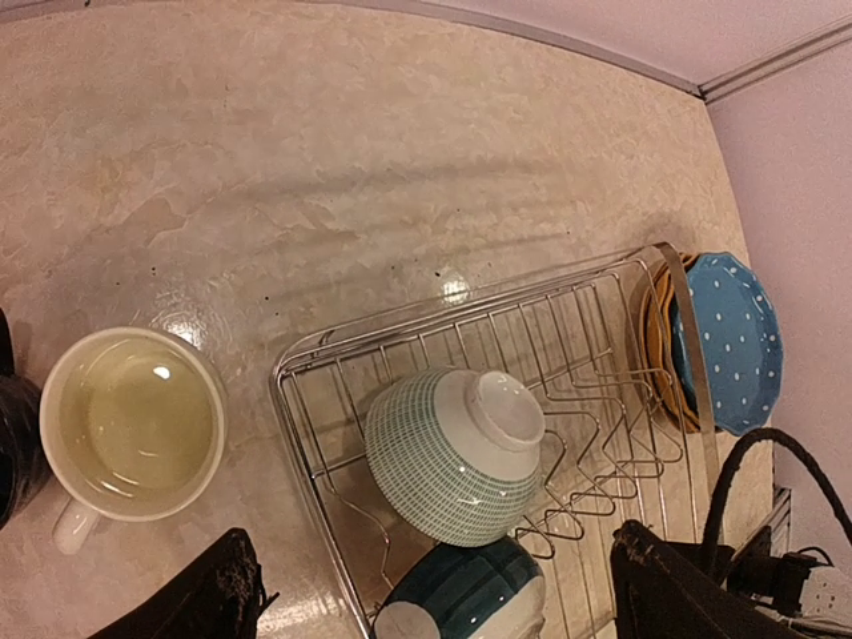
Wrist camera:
**The cream mug lands on which side, left or right, if the image is flipped top-to-bottom?
[A] left
[B] right**
A

**If the gripper moved sideways into the cream mug, which side of the gripper, left or right, would trail behind the contact, as the camera sees it?
[A] right
[B] left**
A

